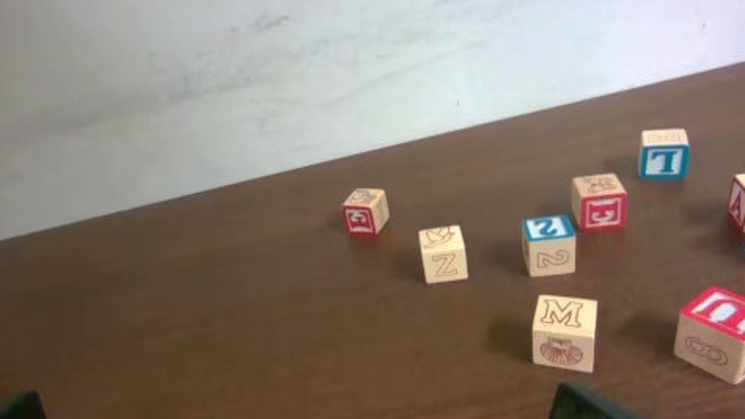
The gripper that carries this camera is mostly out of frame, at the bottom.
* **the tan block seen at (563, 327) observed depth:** 27.6cm
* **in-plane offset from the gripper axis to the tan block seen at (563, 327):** 14.3cm to the right, then 9.5cm down
